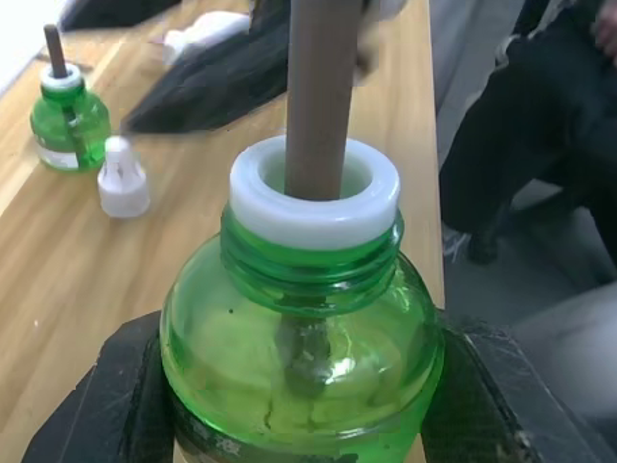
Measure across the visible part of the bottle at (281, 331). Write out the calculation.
Real size ≈ 3.9 cm
Endpoints: (162, 354), (431, 303)
Apparent size = √((431 − 162)² + (354 − 303)²) = 274 px
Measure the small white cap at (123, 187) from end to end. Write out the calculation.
Real size ≈ 4.4 cm
Endpoints: (115, 136), (128, 216)
Apparent size = √((128 − 115)² + (216 − 136)²) = 81 px
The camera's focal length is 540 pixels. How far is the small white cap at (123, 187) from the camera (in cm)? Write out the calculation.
Distance = focal length × real size ÷ apparent size = 540 × 4.4 ÷ 81 = 29.3 cm
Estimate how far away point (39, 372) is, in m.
0.232
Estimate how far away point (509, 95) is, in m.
0.854
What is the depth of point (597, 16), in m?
0.778
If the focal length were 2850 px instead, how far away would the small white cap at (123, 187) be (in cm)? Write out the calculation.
Distance = focal length × real size ÷ apparent size = 2850 × 4.4 ÷ 81 = 154.8 cm
